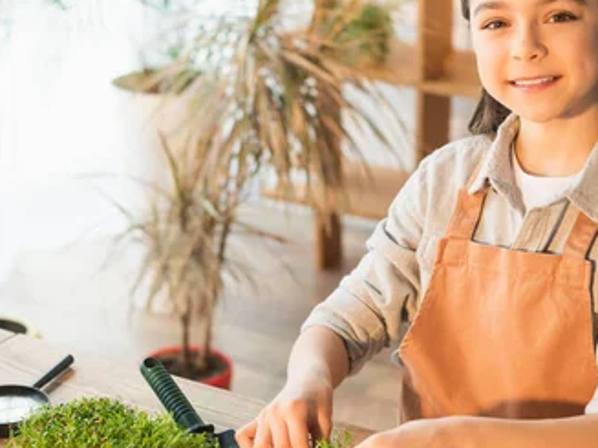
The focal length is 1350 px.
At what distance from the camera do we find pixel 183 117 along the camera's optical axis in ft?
10.7

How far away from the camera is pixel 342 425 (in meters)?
1.72

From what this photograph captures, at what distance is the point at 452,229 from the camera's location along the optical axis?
5.91ft

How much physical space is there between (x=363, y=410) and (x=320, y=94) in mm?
796

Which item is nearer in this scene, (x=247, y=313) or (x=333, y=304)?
(x=333, y=304)

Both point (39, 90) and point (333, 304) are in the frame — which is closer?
point (333, 304)

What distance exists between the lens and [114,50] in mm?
4191

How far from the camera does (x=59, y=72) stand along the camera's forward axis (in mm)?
3910

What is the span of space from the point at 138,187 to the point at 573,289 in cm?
263

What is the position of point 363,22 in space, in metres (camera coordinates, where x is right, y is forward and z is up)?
(0.18, 3.72, 0.55)

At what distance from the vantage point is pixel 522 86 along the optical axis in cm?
167

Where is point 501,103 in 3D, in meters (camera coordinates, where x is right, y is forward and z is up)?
(0.26, 1.74, 0.16)

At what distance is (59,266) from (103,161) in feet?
1.18

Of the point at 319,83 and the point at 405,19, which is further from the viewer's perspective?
the point at 405,19

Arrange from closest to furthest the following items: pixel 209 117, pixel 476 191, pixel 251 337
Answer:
1. pixel 476 191
2. pixel 209 117
3. pixel 251 337

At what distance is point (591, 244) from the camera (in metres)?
1.70

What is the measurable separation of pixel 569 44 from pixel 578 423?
1.51 ft

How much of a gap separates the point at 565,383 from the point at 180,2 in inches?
93.8

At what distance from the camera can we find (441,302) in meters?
1.78

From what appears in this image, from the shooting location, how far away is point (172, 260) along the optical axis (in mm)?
3136

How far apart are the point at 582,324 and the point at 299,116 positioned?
145cm

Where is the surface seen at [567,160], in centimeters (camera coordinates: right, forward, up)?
(35, 177, 8)

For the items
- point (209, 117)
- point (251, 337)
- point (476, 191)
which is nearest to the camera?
point (476, 191)
